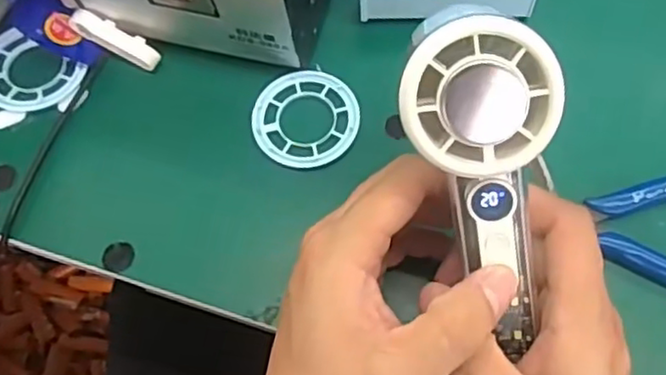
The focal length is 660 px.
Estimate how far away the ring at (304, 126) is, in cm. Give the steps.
Edge pixels: (249, 120), (360, 120)
True size ≈ 6.1 cm
Size in pixels = 360 − 249 = 111 px
Distance from the camera = focal length × true size / size in pixels = 660 × 6.1 / 111 = 36.3 cm
